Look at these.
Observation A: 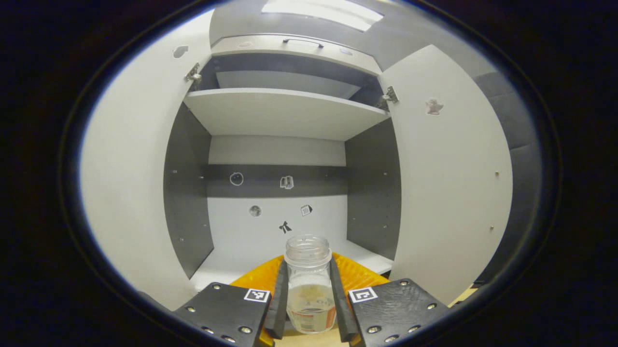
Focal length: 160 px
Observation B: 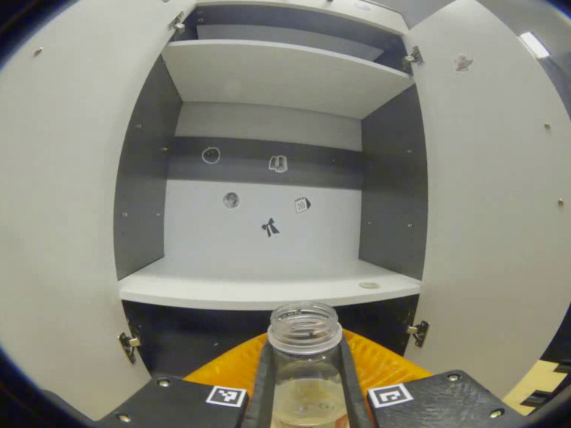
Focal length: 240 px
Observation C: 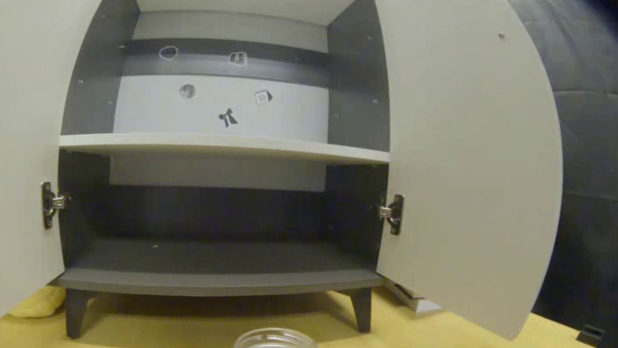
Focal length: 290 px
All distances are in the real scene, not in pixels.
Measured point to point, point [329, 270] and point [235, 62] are 564 millimeters apart.
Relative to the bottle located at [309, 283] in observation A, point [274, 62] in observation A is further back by 212 millimeters.
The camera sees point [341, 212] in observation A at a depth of 573 millimeters.
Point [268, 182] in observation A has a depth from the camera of 503 millimeters.
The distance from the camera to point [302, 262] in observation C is 453 millimeters.
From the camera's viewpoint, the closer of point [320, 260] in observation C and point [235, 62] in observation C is point [320, 260] in observation C.
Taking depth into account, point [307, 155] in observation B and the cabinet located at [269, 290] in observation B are 410 millimeters apart.
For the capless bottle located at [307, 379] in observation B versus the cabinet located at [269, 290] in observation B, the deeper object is the cabinet.
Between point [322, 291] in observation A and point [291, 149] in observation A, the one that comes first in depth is point [322, 291] in observation A.
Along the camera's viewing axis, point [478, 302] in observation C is 234 millimeters out.
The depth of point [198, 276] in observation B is 396 millimeters.
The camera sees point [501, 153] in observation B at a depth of 197 millimeters.
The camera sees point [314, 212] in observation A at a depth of 541 millimeters.
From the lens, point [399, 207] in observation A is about 329 millimeters away.
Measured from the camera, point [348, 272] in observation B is 472 millimeters away.
